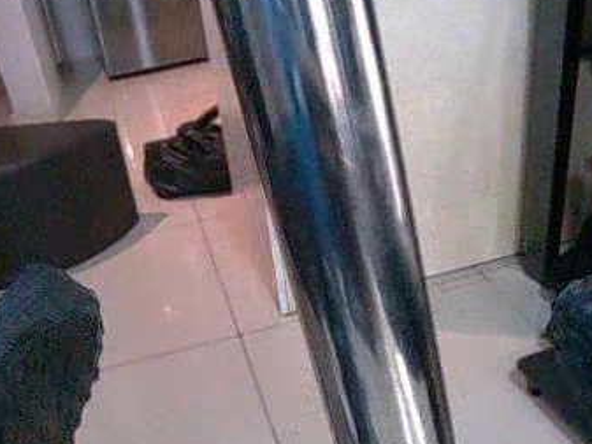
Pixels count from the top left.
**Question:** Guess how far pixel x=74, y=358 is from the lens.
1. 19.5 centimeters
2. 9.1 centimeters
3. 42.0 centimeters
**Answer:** 2

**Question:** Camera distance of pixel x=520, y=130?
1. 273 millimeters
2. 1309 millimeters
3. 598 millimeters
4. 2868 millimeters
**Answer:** 2

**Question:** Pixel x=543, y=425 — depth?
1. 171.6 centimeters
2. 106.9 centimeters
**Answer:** 2

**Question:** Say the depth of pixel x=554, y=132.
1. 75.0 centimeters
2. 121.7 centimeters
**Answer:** 2

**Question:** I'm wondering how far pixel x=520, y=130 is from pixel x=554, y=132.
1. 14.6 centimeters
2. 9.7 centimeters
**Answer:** 2

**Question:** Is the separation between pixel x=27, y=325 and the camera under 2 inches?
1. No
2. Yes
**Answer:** 1

